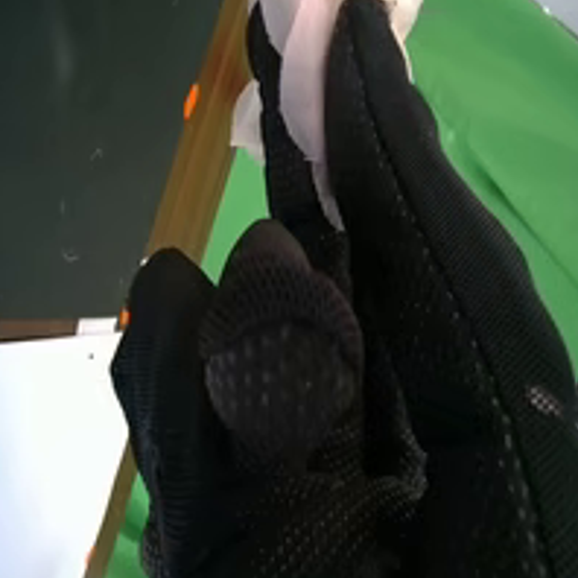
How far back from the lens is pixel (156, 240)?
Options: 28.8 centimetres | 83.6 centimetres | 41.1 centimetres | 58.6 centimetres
28.8 centimetres
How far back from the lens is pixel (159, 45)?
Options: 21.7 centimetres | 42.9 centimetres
21.7 centimetres
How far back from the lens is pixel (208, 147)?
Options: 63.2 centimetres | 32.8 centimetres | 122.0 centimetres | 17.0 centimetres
32.8 centimetres
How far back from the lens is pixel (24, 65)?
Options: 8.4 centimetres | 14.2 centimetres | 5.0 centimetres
14.2 centimetres
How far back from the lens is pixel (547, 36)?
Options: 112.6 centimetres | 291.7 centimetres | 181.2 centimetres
112.6 centimetres
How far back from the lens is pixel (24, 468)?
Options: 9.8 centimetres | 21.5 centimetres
21.5 centimetres
